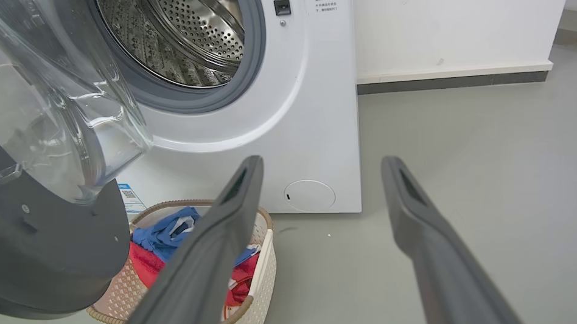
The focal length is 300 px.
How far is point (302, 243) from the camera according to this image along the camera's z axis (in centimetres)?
68.2

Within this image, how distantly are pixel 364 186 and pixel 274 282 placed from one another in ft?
1.037

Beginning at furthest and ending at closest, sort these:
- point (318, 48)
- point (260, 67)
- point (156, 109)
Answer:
point (156, 109), point (260, 67), point (318, 48)

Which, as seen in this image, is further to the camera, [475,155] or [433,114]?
[433,114]

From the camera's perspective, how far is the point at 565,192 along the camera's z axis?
626 millimetres

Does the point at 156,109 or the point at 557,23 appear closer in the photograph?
the point at 156,109

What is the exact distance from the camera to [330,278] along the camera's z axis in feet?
1.990

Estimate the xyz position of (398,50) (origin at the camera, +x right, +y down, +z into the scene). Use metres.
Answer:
(0.368, -0.376, 0.964)

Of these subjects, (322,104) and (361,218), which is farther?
(361,218)

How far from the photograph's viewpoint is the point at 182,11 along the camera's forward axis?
817mm

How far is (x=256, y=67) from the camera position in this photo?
1.603 feet

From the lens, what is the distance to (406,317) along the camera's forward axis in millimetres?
522

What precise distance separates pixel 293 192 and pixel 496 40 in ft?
2.768

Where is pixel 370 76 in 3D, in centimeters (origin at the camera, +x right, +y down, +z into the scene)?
(29.0, -30.6, 104.2)

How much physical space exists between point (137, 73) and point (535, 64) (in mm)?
1177

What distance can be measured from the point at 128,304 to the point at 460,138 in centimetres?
88.0

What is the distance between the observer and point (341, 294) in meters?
0.578

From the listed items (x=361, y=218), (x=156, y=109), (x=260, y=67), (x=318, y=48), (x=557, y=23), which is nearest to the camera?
(x=318, y=48)

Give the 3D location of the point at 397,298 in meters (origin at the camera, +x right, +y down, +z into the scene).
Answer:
(0.201, 0.252, 0.549)

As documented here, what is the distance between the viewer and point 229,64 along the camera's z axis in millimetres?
888

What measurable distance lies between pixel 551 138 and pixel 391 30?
563 mm

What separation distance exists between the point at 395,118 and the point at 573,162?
481 millimetres

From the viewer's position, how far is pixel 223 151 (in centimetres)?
60.2
